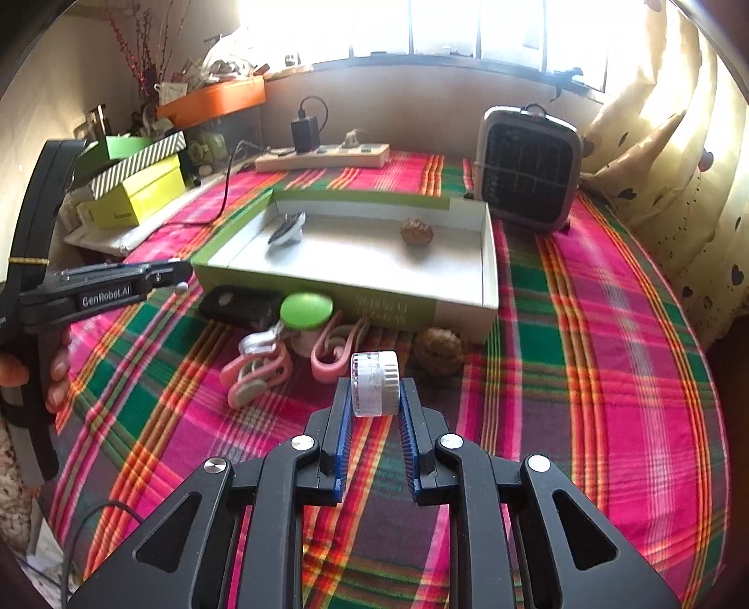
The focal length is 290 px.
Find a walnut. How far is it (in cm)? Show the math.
Position in the image: (414, 231)
Edges: (400, 232), (432, 232)
Size in the image = 432 - 400 = 32 px
Real size ≈ 2.9 cm
Depth = focal length × real size / size in the image = 290 × 2.9 / 32 = 26.3 cm
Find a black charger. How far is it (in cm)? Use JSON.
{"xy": [305, 134], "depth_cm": 43.3}
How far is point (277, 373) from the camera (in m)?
0.17
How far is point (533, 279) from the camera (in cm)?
22.5
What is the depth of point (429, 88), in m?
0.44
